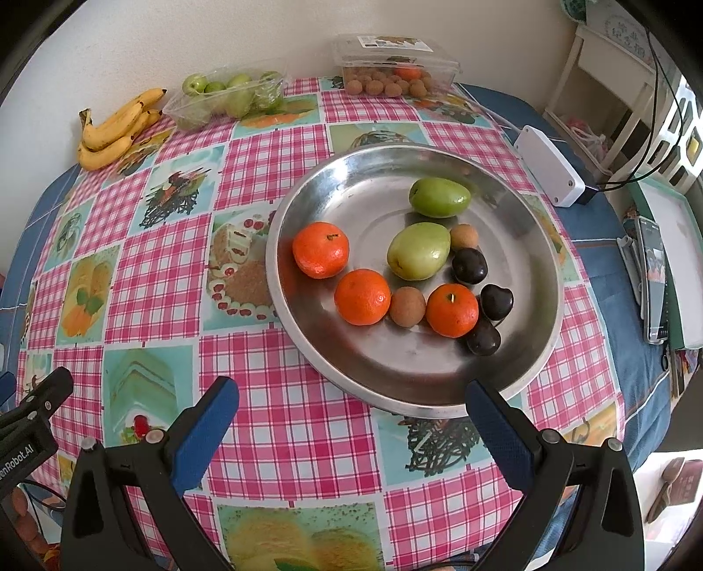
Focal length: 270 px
[request] Compute the depth of point (x=159, y=188) in camera coordinates.
[reply] I'd say 24.4 cm.
[request] Depth estimate for point (x=404, y=526), please.
[reply] The depth is 12.9 cm.
[request] Give an estimate of the distance between point (x=344, y=277) and point (x=472, y=319).
[reply] Approximately 8.7 cm.
[request] Using depth, how far is point (x=530, y=305) from point (x=274, y=457)?
[reply] Close to 22.0 cm.
[request] distance from camera to point (x=344, y=277)?
[reply] About 17.1 cm from the camera.
[request] Find the depth of point (x=530, y=305).
[reply] Roughly 18.2 cm.
[request] camera to point (x=274, y=457) distance pls
[reply] 15.0 cm or so.
